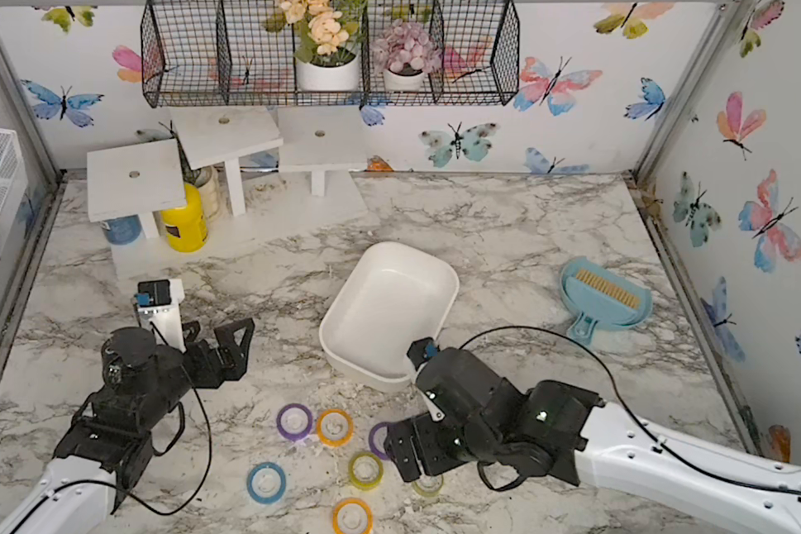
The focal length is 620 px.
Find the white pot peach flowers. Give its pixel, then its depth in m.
(323, 17), 0.820 m
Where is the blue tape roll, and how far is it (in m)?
(251, 491), 0.850 m
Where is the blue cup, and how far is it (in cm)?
(126, 230), 107.7 cm
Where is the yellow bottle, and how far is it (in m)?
(184, 229), 1.040 m
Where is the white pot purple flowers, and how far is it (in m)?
(407, 51), 0.889 m
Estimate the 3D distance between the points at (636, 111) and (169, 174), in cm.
86.4
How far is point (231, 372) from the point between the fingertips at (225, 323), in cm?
10.1
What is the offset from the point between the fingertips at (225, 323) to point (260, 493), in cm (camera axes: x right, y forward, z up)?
4.8, 0.7, -23.3
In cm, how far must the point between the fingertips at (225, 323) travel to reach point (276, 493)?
24.2
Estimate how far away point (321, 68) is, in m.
0.929
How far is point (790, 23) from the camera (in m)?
0.915
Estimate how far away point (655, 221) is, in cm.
122.0
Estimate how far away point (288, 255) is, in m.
1.121
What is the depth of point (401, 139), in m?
1.224
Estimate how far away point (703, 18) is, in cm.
101.6
